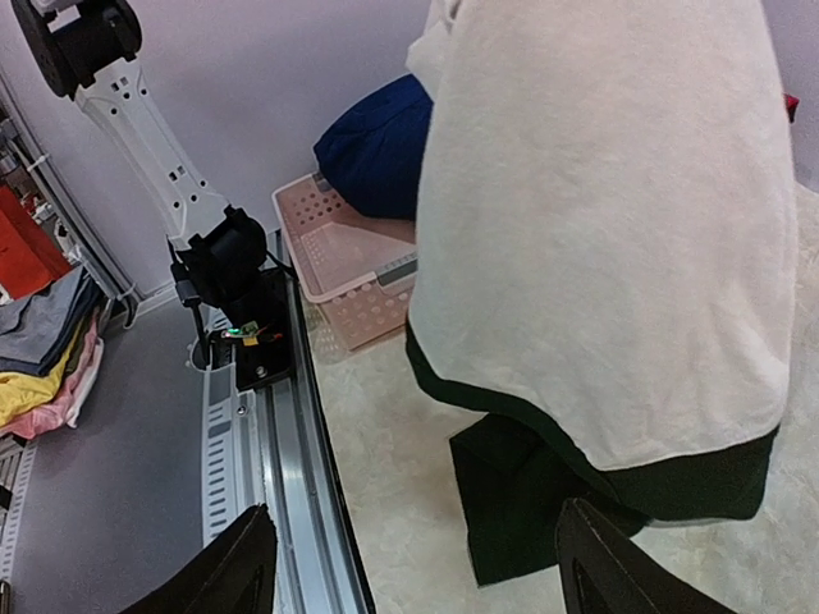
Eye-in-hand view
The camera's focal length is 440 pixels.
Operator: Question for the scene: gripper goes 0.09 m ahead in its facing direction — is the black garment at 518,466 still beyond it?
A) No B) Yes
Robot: B)
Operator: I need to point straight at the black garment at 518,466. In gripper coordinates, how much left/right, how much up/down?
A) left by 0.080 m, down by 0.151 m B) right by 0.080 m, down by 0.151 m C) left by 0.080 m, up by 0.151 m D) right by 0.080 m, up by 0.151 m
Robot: B)
